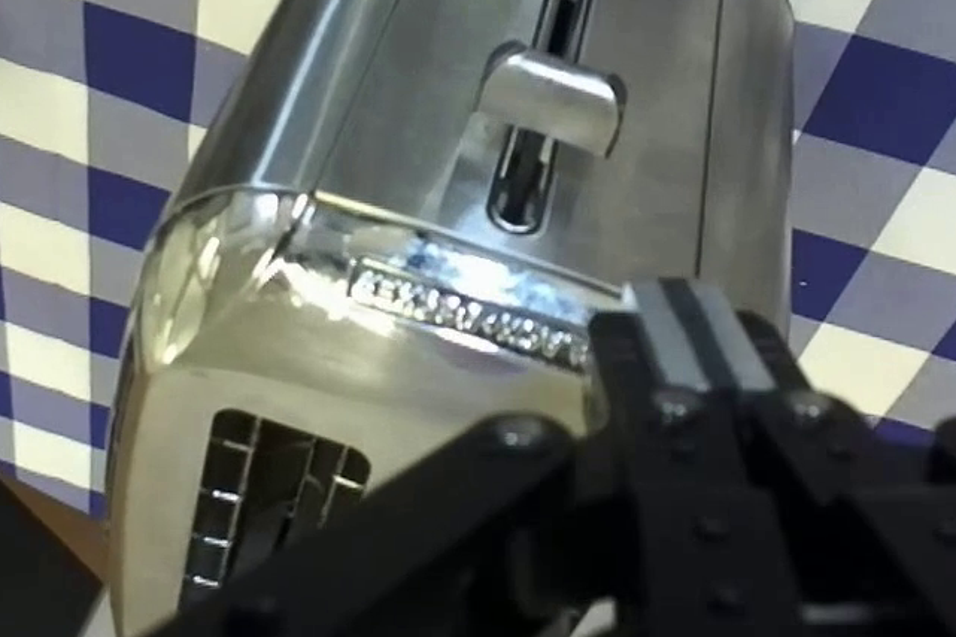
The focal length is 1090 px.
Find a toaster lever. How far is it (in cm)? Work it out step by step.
Pixel: (555, 97)
Edges: (486, 75), (621, 120)
Size in pixels = sqrt((621 - 486)**2 + (120 - 75)**2) = 142 px
Actual size ~ 2.9 cm
Depth = focal length * actual size / size in pixels = 1090 * 2.9 / 142 = 22.3 cm
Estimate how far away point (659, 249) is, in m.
0.234
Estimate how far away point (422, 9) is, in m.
0.272
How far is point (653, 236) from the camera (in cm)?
23.6
